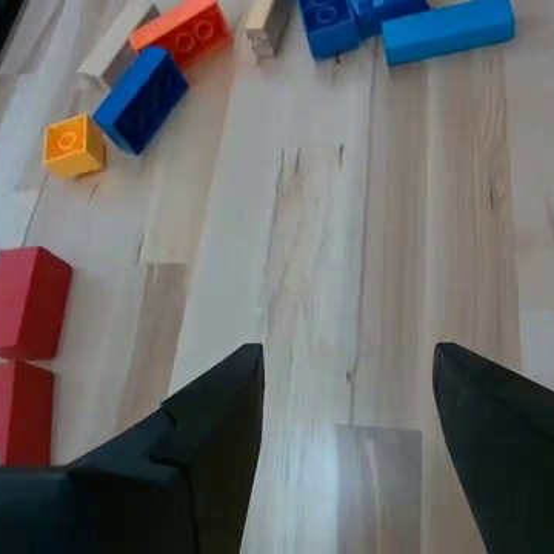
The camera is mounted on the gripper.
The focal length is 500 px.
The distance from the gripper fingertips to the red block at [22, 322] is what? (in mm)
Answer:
Approx. 229 millimetres.
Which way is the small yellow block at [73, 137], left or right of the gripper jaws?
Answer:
Left.
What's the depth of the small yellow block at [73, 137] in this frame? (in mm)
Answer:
Approx. 331 millimetres.
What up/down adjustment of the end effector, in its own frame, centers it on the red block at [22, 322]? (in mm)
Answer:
58 millimetres down.
